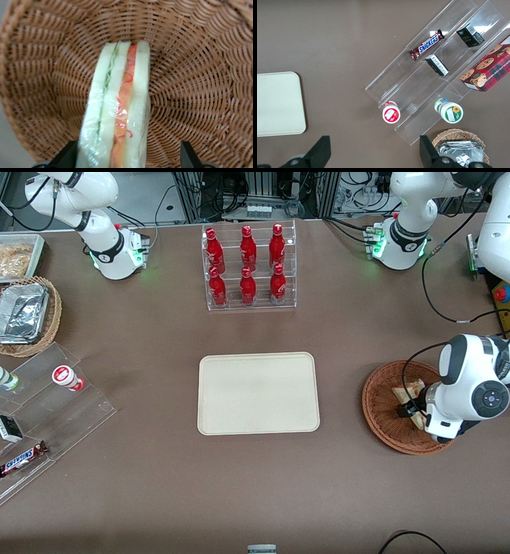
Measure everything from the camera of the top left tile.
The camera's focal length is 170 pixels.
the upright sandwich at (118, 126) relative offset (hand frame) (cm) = 0.8 to the left, then 2.6 up, then 2.1 back
